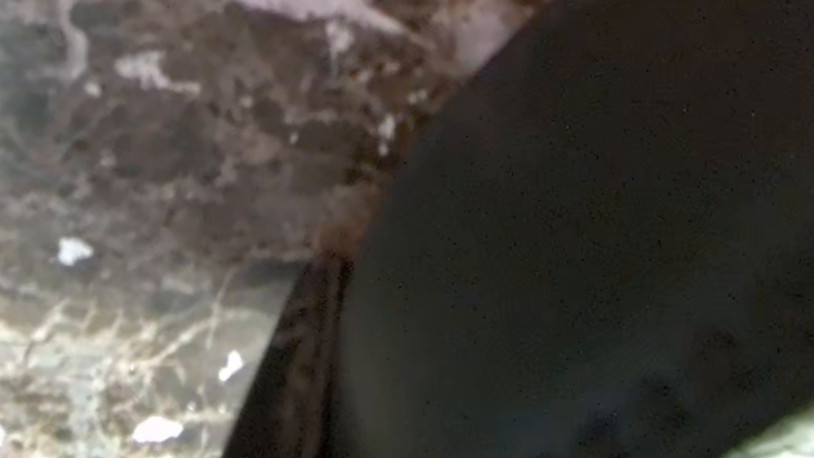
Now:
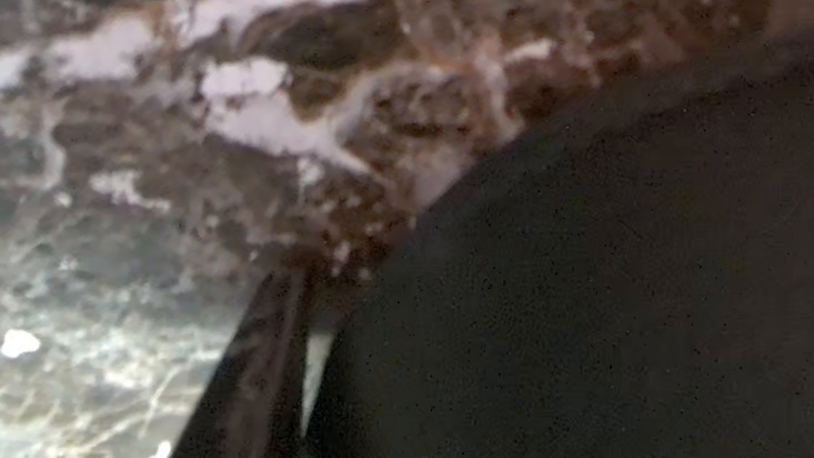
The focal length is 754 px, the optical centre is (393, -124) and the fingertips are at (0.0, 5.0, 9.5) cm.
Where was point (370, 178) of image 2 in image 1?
[405, 39]
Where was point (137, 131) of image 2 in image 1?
[154, 6]
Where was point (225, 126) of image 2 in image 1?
out of view
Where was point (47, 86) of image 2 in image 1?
out of view
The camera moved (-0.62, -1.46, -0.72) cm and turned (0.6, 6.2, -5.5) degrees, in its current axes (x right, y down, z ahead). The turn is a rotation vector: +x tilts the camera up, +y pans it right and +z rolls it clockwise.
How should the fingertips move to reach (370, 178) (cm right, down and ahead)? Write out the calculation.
Same point in image 1: (405, 39)
Lens distortion: small
Corrected for the turn = (405, 39) rotated by (-0.6, -6.2, 5.5) degrees = (307, 45)
Parallax in y = 45 - 178 = -133 px
Pixels from centre = 45 - (-124) = 169 px
Depth = (focal length * move down - pixels from centre * move ahead) / parallax = (754 * (-1.46) - 169 * (-0.72)) / (-133) = (-1100.84 - (-121.68)) / (-133) = -979.16 / (-133) = 7.4 cm
Right of the camera = (x - centre x) * depth / focal length = (370 - 393) * 7.4 / 754 = -0.2 cm
Down from the camera = (y - centre y) * depth / focal length = (178 - (-124)) * 7.4 / 754 = 3.0 cm
From the fingertips = (right, down, depth) - fingertips = (-0.2, 3.0, 7.4) - (0.0, 5.0, 9.5) = (-0.2, -2.0, -2.1) cm
Between the fingers? no
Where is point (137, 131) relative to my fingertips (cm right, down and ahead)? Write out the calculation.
Same point in image 1: (154, 6)
Lens distortion: small
Corrected for the turn = (154, 6) rotated by (-0.6, -6.2, 5.5) degrees = (48, -9)
Parallax in y = -9 - 131 = -140 px
Pixels from centre = -9 - (-124) = 115 px
Depth = (focal length * move down - pixels from centre * move ahead) / parallax = (754 * (-1.46) - 115 * (-0.72)) / (-140) = (-1100.84 - (-82.8)) / (-140) = -1018.04 / (-140) = 7.3 cm
Right of the camera ≈ -2.5 cm
Down from the camera ≈ 2.3 cm
From the fingertips = (right, down, depth) - fingertips = (-2.5, 2.3, 7.3) - (0.0, 5.0, 9.5) = (-2.5, -2.7, -2.2) cm
Between the fingers? no
